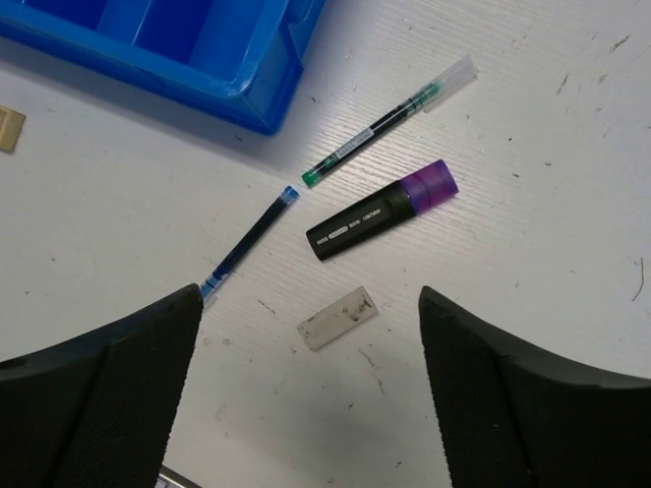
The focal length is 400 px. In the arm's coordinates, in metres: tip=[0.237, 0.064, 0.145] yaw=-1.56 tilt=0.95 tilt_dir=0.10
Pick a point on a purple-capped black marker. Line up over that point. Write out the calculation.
Purple-capped black marker: pixel (428, 187)
Spot straight below the gripper: (342, 284)
Error right in the image ~ 0.059 m
Error up in the image ~ 0.064 m
Image right, in the arm's axes = (cos(yaw), sin(yaw)) = (cos(-1.56), sin(-1.56)) = (0.011, -1.000)
Image up, in the arm's axes = (-sin(yaw), cos(yaw)) = (1.000, 0.011)
Move = error right * image right + error up * image up = 0.059 * (0.011, -1.000) + 0.064 * (1.000, 0.011) = (0.065, -0.058) m
Goal = tip + move = (0.237, 0.064) + (0.065, -0.058) = (0.302, 0.006) m
Length of the move = sqrt(0.065**2 + (-0.058)**2) = 0.087 m
Lined up before the move (within 0.02 m)? 0.087 >= 0.02, so no
